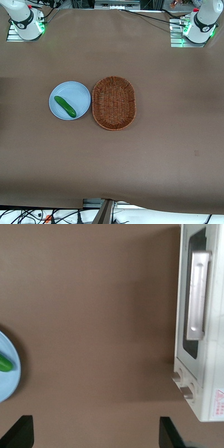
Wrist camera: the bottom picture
gap fingertips the silver bar handle at (198, 295) - 9.8in.
